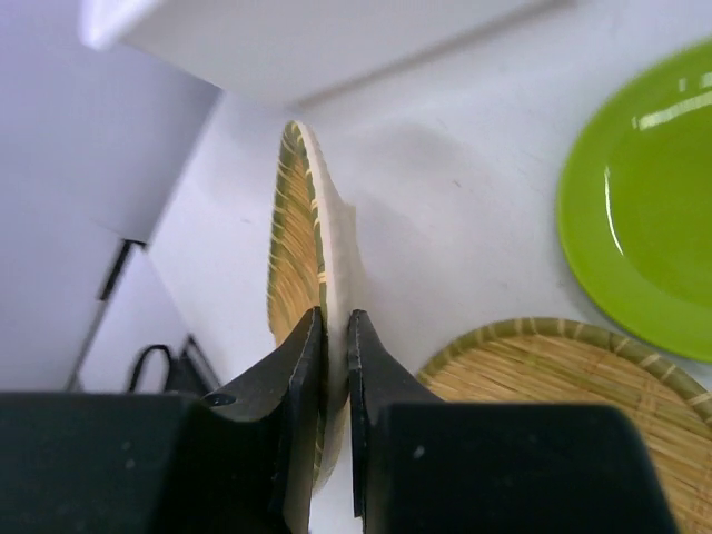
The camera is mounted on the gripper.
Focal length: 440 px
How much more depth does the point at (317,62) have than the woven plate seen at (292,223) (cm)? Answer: 10.6
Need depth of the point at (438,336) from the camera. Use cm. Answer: 27.8
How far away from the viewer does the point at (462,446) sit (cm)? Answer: 3.2
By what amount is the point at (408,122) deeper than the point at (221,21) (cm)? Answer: 5.8
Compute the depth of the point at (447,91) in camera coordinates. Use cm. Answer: 30.7
